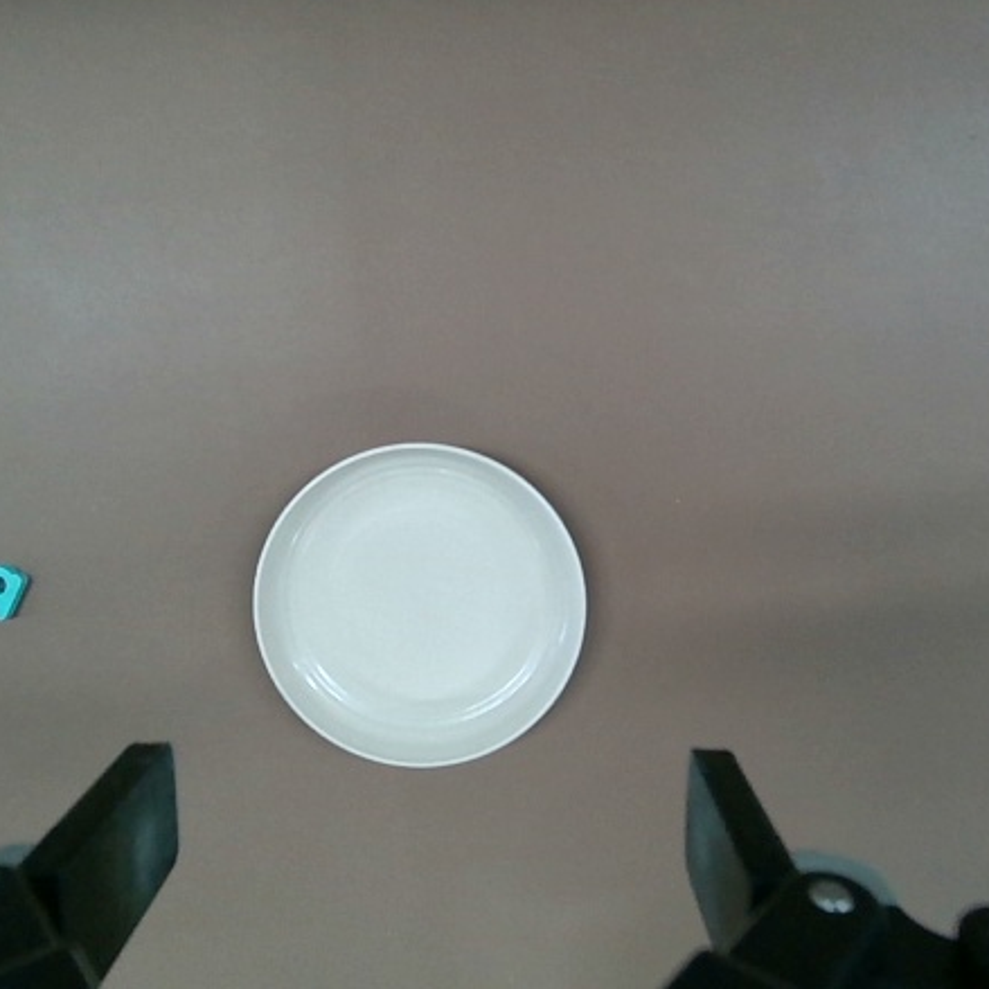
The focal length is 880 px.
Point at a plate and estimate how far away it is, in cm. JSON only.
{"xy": [417, 604], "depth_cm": 54.0}
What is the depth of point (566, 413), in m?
0.53
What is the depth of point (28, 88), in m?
0.52
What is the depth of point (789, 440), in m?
0.53
